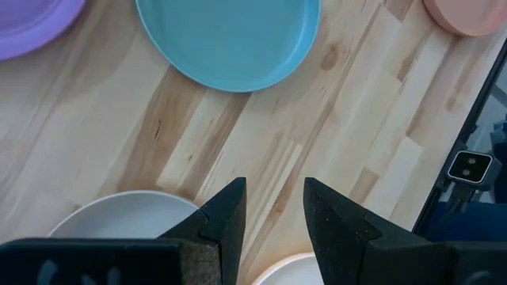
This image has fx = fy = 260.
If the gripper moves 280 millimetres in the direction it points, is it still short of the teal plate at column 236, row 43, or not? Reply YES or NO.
NO.

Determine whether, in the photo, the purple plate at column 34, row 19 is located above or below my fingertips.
In the photo, the purple plate at column 34, row 19 is above the fingertips.

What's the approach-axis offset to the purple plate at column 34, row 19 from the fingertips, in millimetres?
Looks like 143 millimetres.

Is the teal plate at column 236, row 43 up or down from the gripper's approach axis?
Go up.

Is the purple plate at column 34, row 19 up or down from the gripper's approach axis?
Move up.

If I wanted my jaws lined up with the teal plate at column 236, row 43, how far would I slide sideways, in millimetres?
Around 31 millimetres to the left.

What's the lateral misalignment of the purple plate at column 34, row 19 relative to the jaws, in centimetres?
It's 19.9 centimetres to the left.

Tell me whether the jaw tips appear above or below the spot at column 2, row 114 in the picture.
In the picture, the jaw tips are below the spot at column 2, row 114.

